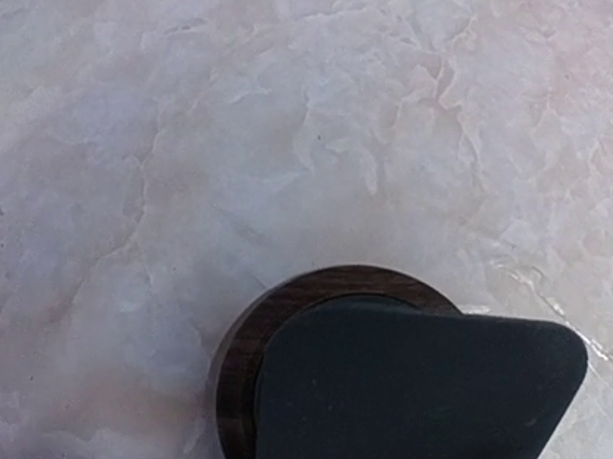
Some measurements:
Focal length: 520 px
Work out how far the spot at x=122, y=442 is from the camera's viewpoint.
roughly 0.148 m
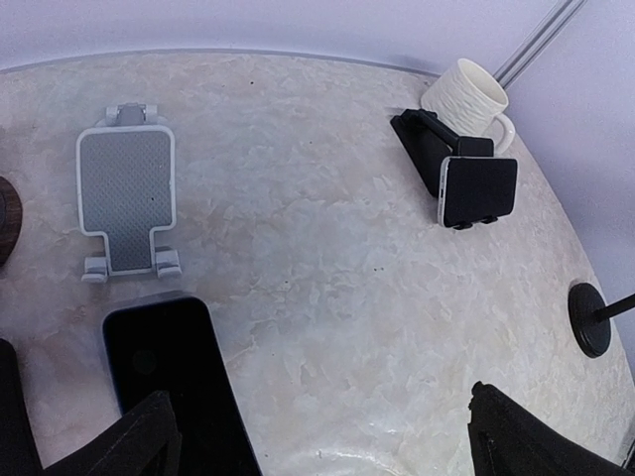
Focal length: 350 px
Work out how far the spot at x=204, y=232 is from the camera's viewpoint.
roughly 0.251 m
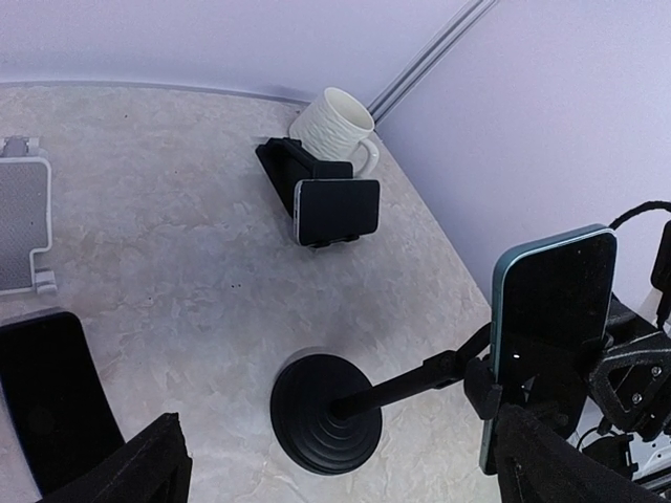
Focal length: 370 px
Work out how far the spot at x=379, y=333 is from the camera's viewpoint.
roughly 0.413 m
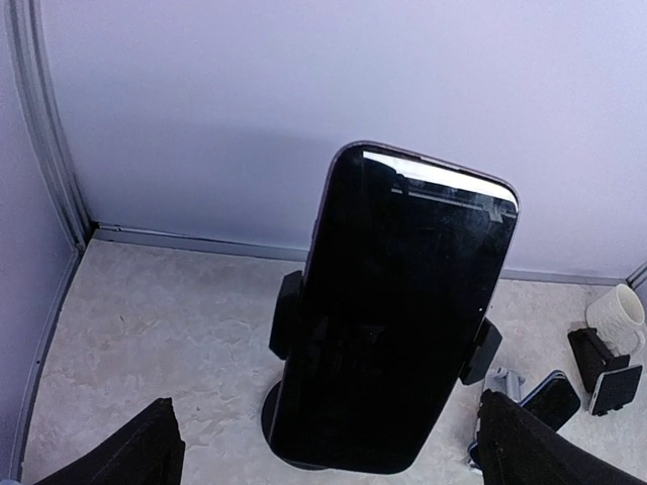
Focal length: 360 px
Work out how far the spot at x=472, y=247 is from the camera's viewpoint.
roughly 0.114 m
